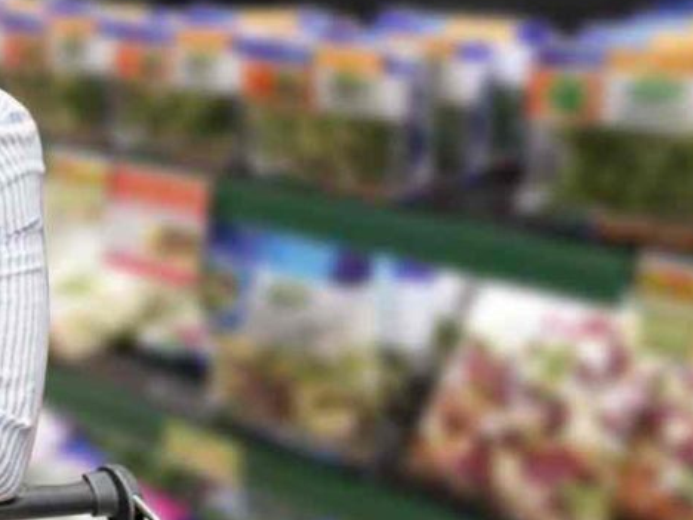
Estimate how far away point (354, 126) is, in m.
1.764
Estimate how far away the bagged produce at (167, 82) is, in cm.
202.5
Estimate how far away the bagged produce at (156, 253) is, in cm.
214.8
